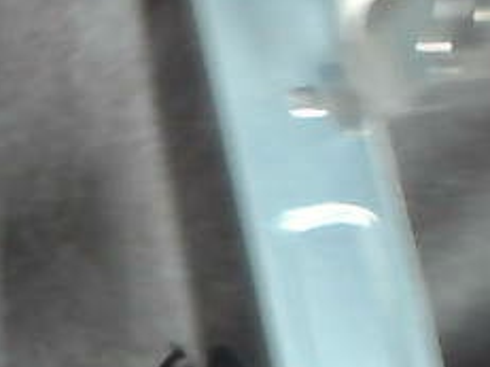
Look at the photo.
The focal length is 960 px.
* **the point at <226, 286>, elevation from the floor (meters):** 0.000
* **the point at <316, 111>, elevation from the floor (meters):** 0.042
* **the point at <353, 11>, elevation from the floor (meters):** 0.040
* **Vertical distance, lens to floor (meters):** 0.188
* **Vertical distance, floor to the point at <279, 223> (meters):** 0.041
